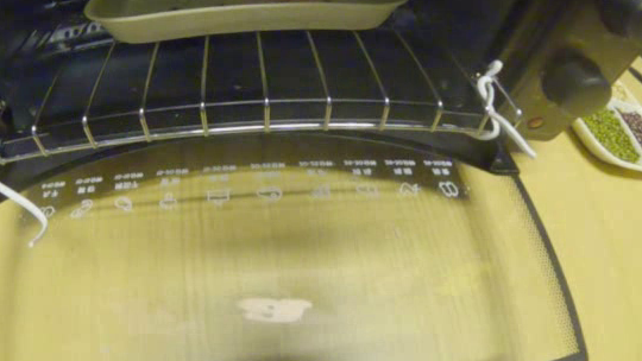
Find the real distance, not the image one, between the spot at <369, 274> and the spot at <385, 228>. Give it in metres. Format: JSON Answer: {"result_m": 0.031}
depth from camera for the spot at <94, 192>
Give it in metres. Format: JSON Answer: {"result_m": 0.187}
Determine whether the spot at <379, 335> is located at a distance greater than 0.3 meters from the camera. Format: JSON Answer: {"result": false}
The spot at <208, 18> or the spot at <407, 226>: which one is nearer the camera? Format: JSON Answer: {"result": "spot at <208, 18>"}
